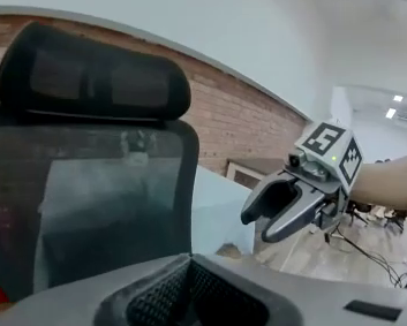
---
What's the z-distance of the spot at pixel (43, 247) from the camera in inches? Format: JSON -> {"estimate_in": 7.9}
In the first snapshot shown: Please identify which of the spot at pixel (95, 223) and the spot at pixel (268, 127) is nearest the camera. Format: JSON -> {"estimate": "spot at pixel (95, 223)"}
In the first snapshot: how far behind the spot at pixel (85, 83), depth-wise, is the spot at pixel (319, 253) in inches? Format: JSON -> {"estimate_in": 47.4}
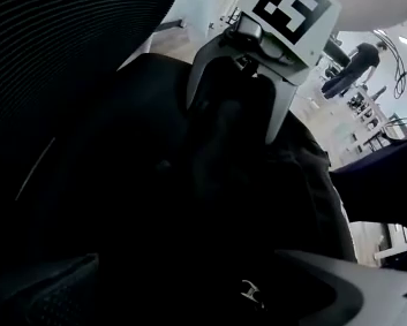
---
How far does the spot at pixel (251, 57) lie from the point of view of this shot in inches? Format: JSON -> {"estimate_in": 6.8}
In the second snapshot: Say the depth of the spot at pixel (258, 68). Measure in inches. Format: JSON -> {"estimate_in": 7.0}
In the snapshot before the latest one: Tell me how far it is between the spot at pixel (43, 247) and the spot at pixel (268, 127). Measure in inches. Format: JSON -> {"estimate_in": 77.4}
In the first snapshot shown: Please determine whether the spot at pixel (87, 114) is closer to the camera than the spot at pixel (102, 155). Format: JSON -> {"estimate": true}
